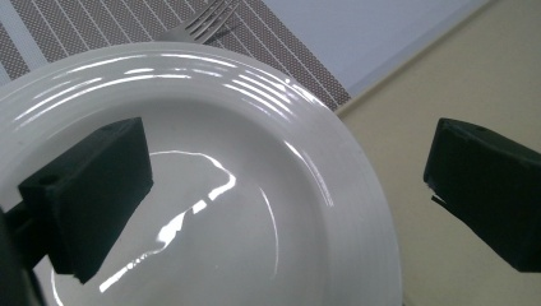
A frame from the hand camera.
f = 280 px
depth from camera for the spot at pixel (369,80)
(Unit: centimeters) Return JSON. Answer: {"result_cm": 20.0}
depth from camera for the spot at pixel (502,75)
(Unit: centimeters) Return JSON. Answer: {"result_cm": 21.2}
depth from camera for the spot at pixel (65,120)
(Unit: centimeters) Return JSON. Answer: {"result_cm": 13.8}
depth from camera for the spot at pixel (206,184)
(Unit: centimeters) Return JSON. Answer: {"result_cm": 15.6}
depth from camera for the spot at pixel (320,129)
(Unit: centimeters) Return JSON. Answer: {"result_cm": 14.8}
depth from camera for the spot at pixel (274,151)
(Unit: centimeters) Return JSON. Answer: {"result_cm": 15.2}
